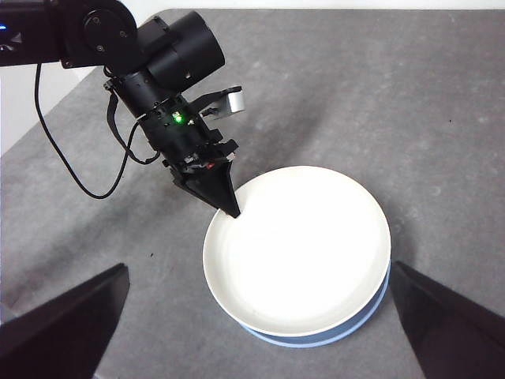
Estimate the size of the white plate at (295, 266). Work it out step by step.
True span ≈ 19.5 cm
Edge pixels: (203, 251), (390, 251)
Span in the image = 390 - 203 = 187 px
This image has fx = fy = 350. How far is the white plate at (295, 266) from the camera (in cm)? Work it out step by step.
Distance = focal length × true span / span in the image = 350 × 19.5 / 187 = 36.5 cm
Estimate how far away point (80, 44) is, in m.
0.307
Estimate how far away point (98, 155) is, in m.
0.660
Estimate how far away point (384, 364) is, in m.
0.348
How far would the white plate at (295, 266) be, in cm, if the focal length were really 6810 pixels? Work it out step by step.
Distance = focal length × true span / span in the image = 6810 × 19.5 / 187 = 710.1 cm
